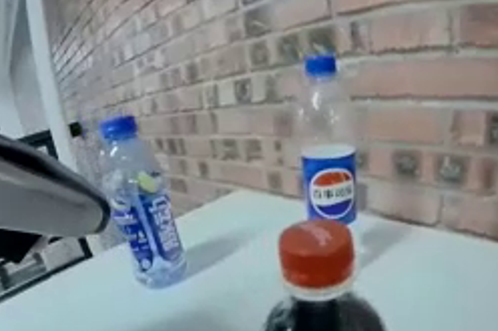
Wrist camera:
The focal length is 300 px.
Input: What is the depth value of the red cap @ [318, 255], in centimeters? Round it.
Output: 11 centimeters
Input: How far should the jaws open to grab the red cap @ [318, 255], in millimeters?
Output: 27 millimeters
